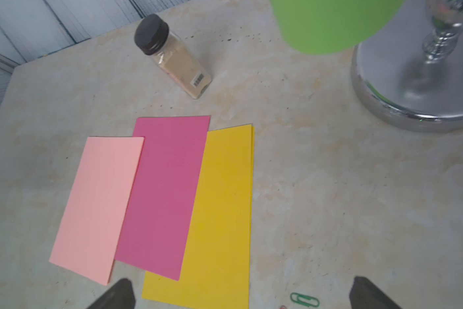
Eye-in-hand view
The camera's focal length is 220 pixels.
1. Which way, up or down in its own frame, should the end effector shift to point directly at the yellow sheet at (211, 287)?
down
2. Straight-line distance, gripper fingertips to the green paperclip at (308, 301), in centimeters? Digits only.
16.2
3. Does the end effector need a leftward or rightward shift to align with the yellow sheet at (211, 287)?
left
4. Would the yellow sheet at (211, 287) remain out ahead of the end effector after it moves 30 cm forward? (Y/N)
N.
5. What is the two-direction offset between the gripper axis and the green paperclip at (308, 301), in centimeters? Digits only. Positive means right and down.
6.2, 13.0
